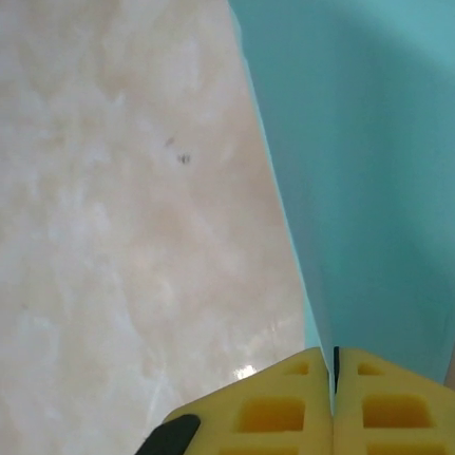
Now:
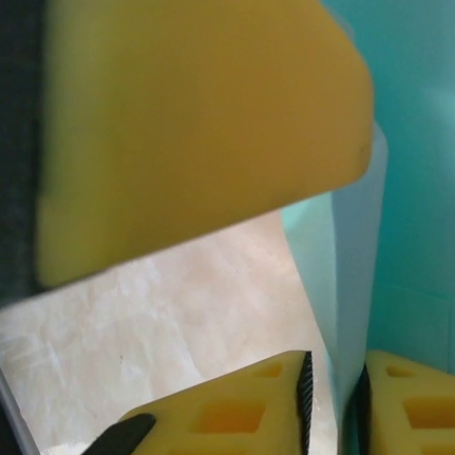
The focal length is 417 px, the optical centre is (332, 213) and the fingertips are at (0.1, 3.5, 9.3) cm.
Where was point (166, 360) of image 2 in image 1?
[93, 316]
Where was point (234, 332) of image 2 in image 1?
[192, 293]
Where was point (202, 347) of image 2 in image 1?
[147, 306]
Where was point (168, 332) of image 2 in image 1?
[104, 284]
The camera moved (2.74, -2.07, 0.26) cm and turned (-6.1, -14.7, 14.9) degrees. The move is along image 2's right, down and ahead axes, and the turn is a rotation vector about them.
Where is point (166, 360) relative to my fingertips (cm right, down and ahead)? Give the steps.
Match in image 1: (93, 316)
Lens distortion: small
Without the rotation = (93, 316) rotated by (6.1, 14.7, -14.9) degrees = (246, 301)
Parallax in x = 246 - 166 = 80 px
Pixels from centre = 246 - 332 = -86 px
Depth = (focal length · move right - pixels from centre · move ahead) / parallax = (417 · 2.74 - (-86) · 0.26) / 80 = (1142.58 - (-22.36)) / 80 = 1164.94 / 80 = 14.6 cm
Right of the camera = (x - centre x) · depth / focal length = (166 - 332) · 14.6 / 417 = -5.8 cm
Down from the camera = (y - centre y) · depth / focal length = (360 - 213) · 14.6 / 417 = 5.1 cm
From the fingertips = (right, down, depth) - fingertips = (-5.8, 5.1, 14.6) - (0.1, 3.5, 9.3) = (-5.9, 1.6, 5.3) cm
Would closing now pinch that exact spot? no
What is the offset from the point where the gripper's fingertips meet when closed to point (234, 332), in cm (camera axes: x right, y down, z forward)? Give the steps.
Match in image 1: (192, 293)
Lens distortion: small
Without the rotation = (192, 293) rotated by (6.1, 14.7, -14.9) degrees = (322, 263)
Parallax in x = 322 - 234 = 88 px
Pixels from centre = 322 - 332 = -10 px
Depth = (focal length · move right - pixels from centre · move ahead) / parallax = (417 · 2.74 - (-10) · 0.26) / 88 = (1142.58 - (-2.6)) / 88 = 1145.18 / 88 = 13.0 cm
Right of the camera = (x - centre x) · depth / focal length = (234 - 332) · 13.0 / 417 = -3.1 cm
Down from the camera = (y - centre y) · depth / focal length = (332 - 213) · 13.0 / 417 = 3.7 cm
From the fingertips = (right, down, depth) - fingertips = (-3.1, 3.7, 13.0) - (0.1, 3.5, 9.3) = (-3.2, 0.2, 3.7) cm
Would closing now pinch that exact spot? no
